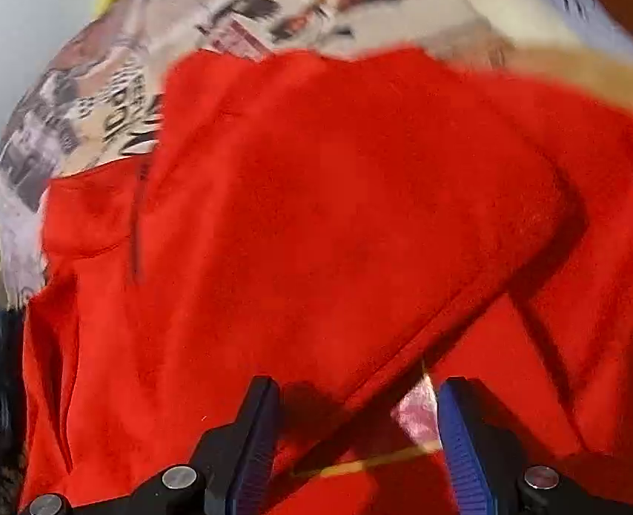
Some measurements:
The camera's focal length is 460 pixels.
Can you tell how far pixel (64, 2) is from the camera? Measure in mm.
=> ~1061 millimetres
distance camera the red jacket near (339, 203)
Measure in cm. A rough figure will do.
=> ~14 centimetres
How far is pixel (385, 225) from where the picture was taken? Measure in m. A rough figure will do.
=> ~0.13 metres
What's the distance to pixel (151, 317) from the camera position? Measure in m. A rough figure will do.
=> ~0.19 metres
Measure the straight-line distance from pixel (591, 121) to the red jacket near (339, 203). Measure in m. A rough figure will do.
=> ~0.08 metres
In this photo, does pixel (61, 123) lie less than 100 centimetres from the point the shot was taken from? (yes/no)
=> yes
